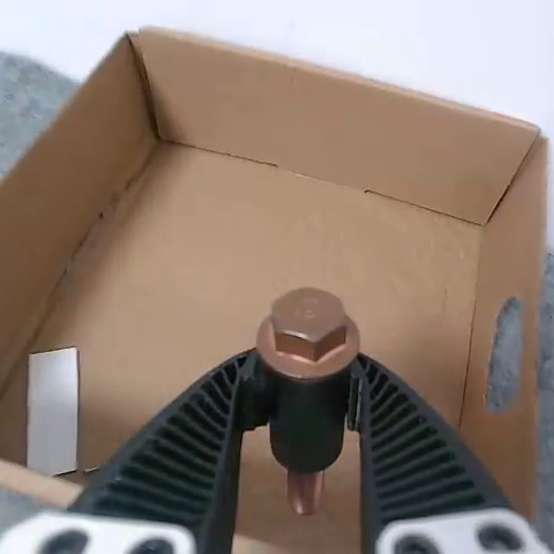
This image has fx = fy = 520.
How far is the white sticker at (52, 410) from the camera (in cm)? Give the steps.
Real span ≈ 1.9 cm
Edge pixels: (28, 410), (77, 411)
Apparent span = sqrt((77 - 28)^2 + (411 - 410)^2) = 49 px
Distance from the camera = focal length * real span / apparent span = 520 * 1.9 / 49 = 20.2 cm
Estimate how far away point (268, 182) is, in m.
0.290
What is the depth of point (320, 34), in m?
0.248
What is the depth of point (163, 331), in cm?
23.7
